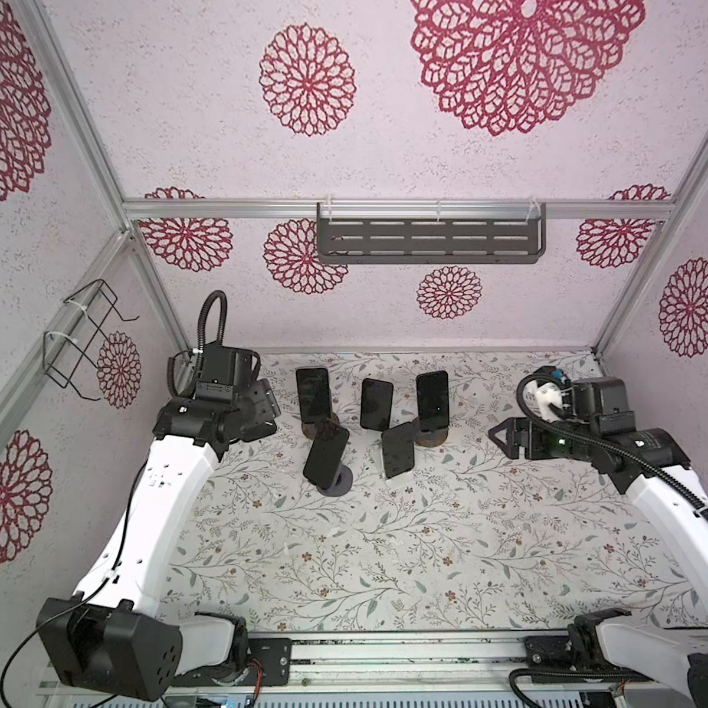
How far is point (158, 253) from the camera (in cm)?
104.3
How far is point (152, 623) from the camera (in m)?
0.405
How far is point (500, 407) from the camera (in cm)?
111.9
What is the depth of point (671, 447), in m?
0.524
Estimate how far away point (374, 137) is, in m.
0.854
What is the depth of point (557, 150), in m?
0.871
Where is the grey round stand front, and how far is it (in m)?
(343, 480), 0.984 m
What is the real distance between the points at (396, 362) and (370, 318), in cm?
14.0
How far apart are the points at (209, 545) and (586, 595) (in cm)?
74.2
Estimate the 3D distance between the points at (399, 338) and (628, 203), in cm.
62.5
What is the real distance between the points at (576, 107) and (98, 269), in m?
0.969
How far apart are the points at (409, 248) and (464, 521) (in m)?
0.596
